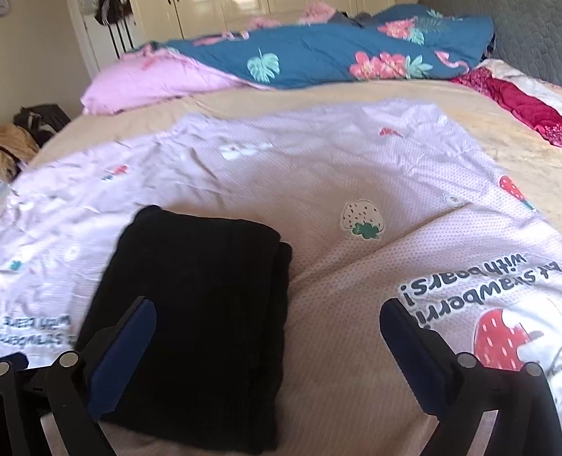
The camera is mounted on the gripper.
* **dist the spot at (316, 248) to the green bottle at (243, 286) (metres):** green bottle not found
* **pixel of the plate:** can't see any plate
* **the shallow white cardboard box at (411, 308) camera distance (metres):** shallow white cardboard box not visible
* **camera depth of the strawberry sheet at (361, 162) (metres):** 0.423
